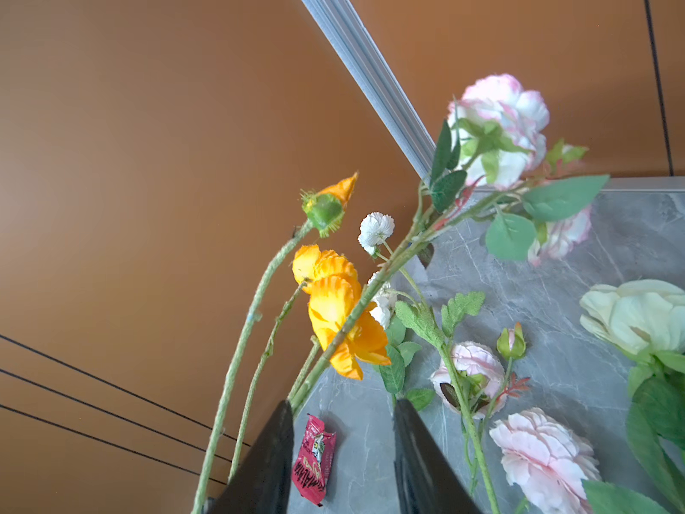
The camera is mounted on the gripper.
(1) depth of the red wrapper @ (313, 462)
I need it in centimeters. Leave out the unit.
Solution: 39.9
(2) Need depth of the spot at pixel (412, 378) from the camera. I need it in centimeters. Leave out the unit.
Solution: 39.3
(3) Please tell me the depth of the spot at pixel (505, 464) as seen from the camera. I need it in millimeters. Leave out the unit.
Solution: 247
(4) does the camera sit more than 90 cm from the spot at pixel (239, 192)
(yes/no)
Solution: no
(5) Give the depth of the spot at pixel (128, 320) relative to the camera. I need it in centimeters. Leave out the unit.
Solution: 42.0
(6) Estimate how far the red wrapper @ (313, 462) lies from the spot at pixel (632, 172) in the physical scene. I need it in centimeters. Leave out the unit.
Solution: 55.4
